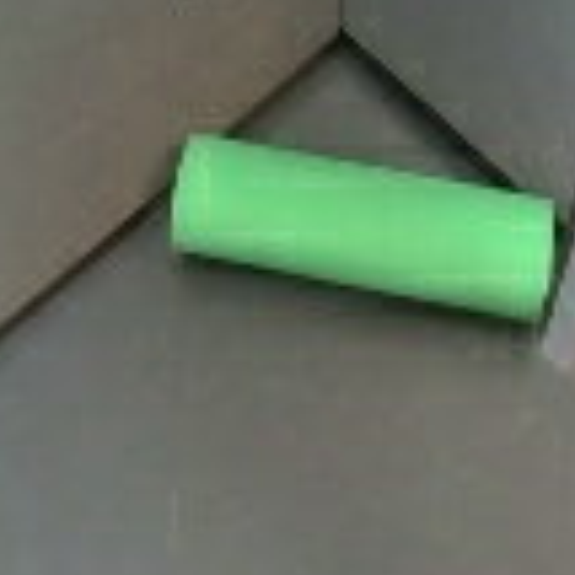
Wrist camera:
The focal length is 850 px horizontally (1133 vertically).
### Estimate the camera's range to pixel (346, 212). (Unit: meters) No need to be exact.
Depth: 0.33 meters.

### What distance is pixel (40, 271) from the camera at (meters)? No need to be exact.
Somewhere near 0.35 meters.

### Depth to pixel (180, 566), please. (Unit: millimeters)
Roughly 298 millimeters.

